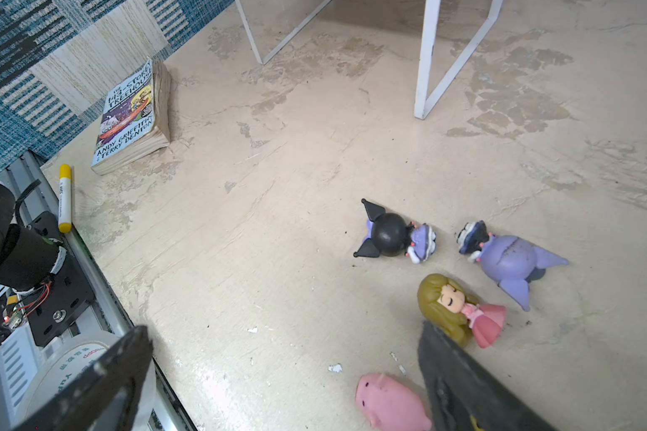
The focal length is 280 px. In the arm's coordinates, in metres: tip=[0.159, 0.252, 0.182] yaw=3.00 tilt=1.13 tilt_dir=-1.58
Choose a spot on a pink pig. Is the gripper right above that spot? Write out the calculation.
Pink pig: pixel (388, 402)
Going straight down, the gripper lands at: (340, 383)
Offset right in the picture ≈ 0.034 m
Offset up in the picture ≈ -0.012 m
Picture right, in the arm's axes = (cos(yaw), sin(yaw)) = (cos(3.00), sin(3.00)) = (-0.990, 0.141)
Picture up, in the arm's axes = (-sin(yaw), cos(yaw)) = (-0.141, -0.990)
Move = offset right · picture right + offset up · picture up = 0.034 · (-0.990, 0.141) + (-0.012) · (-0.141, -0.990) = (-0.032, 0.017) m
Goal = tip + move = (0.159, 0.252) + (-0.032, 0.017) = (0.127, 0.269) m
Length of the move = √((-0.032)² + 0.017²) = 0.036 m
Lined up (within 0.02 m)? 0.036 ≥ 0.02, so no
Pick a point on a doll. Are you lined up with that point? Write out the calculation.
Doll: pixel (452, 308)
Going straight down, the gripper lands at: (340, 383)
Offset right in the picture ≈ 0.089 m
Offset up in the picture ≈ 0.039 m
Picture right, in the arm's axes = (cos(yaw), sin(yaw)) = (cos(3.00), sin(3.00)) = (-0.990, 0.141)
Picture up, in the arm's axes = (-sin(yaw), cos(yaw)) = (-0.141, -0.990)
Move = offset right · picture right + offset up · picture up = 0.089 · (-0.990, 0.141) + 0.039 · (-0.141, -0.990) = (-0.094, -0.026) m
Goal = tip + move = (0.159, 0.252) + (-0.094, -0.026) = (0.065, 0.226) m
Length of the move = √((-0.094)² + (-0.026)²) = 0.098 m
Lined up (within 0.02 m)? 0.098 ≥ 0.02, so no
